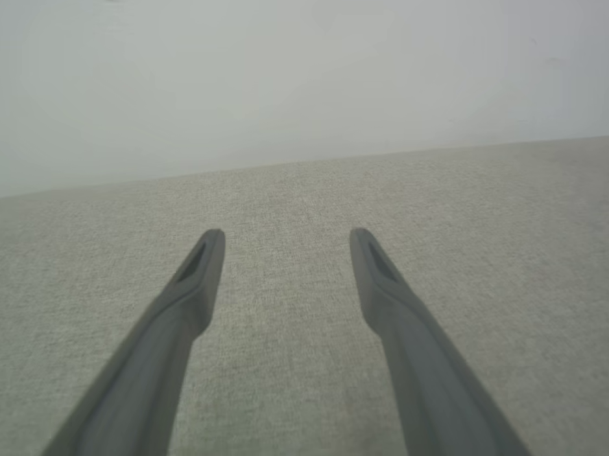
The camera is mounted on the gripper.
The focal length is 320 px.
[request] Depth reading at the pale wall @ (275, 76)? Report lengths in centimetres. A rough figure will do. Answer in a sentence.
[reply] The z-distance from the camera to the pale wall @ (275, 76) is 43 centimeters.
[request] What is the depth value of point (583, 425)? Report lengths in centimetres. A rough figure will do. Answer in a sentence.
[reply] Point (583, 425) appears at a camera distance of 12 centimeters.
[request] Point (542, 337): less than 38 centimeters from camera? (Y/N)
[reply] Y
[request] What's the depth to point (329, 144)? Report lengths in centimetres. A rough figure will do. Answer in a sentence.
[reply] In this image, the depth of point (329, 144) is roughly 50 centimeters.
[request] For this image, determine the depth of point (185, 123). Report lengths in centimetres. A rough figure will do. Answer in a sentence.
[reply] Measured from the camera, point (185, 123) is 44 centimeters away.
